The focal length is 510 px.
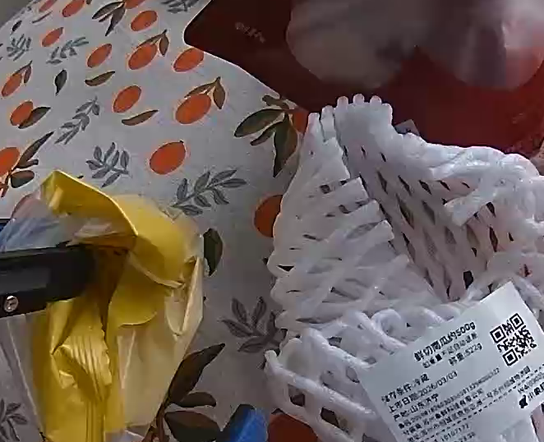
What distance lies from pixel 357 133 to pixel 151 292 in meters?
0.082

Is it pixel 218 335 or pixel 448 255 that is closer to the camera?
pixel 448 255

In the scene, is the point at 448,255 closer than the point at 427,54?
Yes

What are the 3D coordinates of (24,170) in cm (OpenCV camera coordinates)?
(-16.5, -3.7, 30.4)

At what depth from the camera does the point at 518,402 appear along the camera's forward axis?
0.434ft

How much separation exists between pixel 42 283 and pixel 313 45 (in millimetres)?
134

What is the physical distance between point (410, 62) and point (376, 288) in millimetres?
85

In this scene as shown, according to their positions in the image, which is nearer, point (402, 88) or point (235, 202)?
point (402, 88)

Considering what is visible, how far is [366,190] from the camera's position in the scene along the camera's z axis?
152 mm

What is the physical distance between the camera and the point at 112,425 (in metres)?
0.150

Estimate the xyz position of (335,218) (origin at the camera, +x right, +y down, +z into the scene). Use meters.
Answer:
(0.020, -0.001, 0.155)

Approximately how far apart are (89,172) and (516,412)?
0.248 metres

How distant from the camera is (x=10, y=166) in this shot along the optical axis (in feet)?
1.021

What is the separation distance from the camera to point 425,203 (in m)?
0.145

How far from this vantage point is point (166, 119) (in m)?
0.281

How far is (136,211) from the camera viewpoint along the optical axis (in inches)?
6.12

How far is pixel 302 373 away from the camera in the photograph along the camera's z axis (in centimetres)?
15.2
